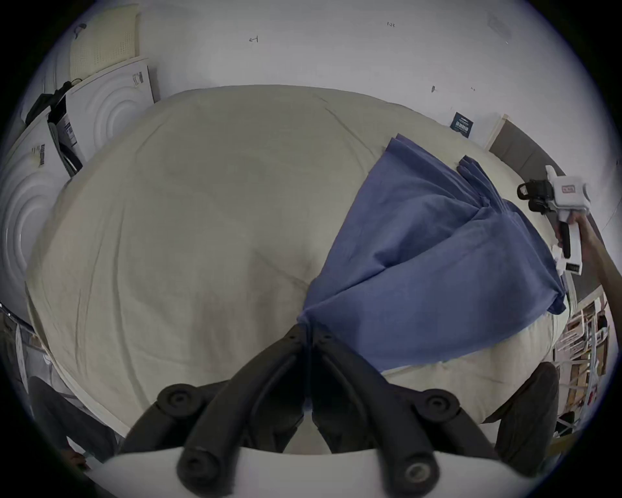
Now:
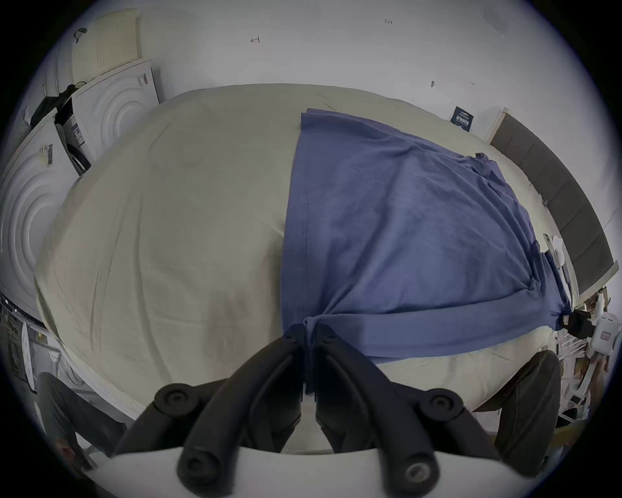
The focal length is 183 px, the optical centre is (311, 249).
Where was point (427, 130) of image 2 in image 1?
[429, 137]
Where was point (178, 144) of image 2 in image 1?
[165, 149]
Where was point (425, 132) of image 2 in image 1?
[428, 140]
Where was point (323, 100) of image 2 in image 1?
[322, 104]
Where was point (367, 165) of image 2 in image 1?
[370, 178]
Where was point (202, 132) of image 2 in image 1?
[192, 136]
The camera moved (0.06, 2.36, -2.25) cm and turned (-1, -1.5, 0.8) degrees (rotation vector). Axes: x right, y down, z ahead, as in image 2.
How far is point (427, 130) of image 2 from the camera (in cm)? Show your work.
In image 1: (429, 137)
Lens distortion: too large to triangulate
Depth ≈ 42.8 cm
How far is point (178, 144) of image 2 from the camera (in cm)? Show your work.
In image 1: (165, 149)
Lens distortion: too large to triangulate
Depth ≈ 25.5 cm
